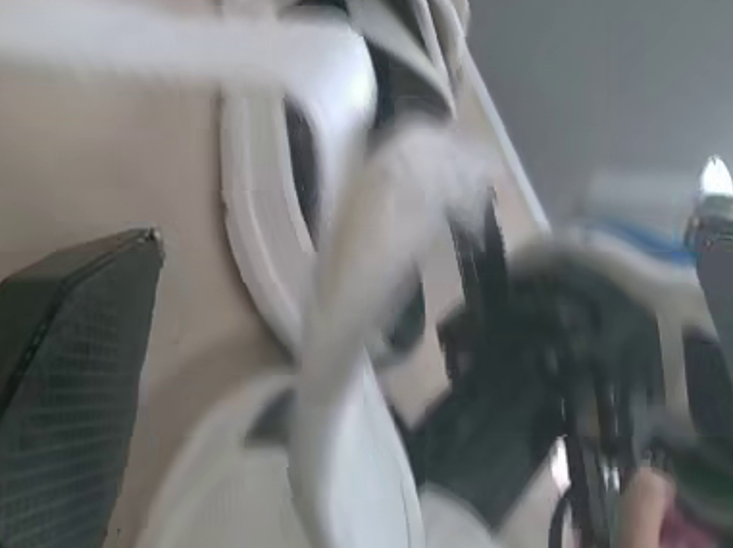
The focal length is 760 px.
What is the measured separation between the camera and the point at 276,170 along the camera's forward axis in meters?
0.219

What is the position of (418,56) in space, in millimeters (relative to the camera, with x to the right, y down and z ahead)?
(20, -85, 290)

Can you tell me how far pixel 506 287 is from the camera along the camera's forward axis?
0.815 ft

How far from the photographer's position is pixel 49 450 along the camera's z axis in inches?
2.69

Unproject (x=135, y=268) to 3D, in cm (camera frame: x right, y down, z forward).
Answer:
(-2.9, -0.1, 9.5)

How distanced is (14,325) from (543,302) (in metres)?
0.194

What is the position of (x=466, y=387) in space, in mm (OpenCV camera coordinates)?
(31, 34, 236)

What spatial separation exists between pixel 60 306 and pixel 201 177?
0.524 feet

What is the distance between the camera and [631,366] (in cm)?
22.0

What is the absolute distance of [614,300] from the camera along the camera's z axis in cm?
22.4

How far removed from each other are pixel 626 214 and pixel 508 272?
0.052 m

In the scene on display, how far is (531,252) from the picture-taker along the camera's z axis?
251 millimetres

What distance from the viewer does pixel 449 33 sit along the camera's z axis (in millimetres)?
291

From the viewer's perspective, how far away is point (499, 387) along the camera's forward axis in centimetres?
23.5

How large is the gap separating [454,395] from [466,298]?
34 mm

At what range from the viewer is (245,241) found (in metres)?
0.217
